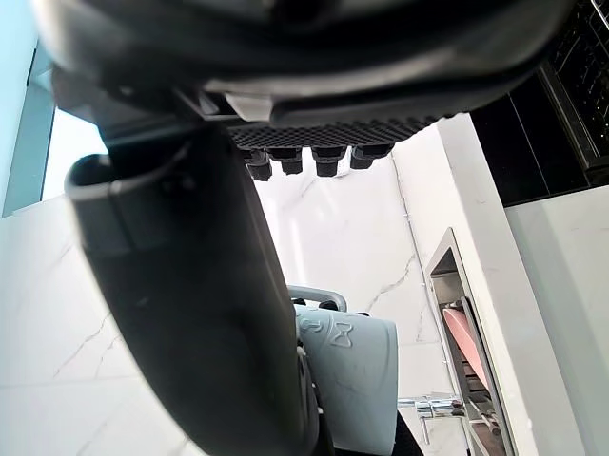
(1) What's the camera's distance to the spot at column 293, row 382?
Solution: Looks like 8 centimeters.
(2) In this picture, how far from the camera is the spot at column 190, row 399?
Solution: Maybe 6 centimeters.
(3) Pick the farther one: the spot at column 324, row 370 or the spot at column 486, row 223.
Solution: The more distant is the spot at column 486, row 223.
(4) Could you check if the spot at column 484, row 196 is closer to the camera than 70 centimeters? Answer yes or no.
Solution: yes
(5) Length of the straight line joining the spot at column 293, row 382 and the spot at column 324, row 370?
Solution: Approximately 8 centimeters.
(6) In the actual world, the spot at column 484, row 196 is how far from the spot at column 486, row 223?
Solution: Estimated: 3 centimeters.
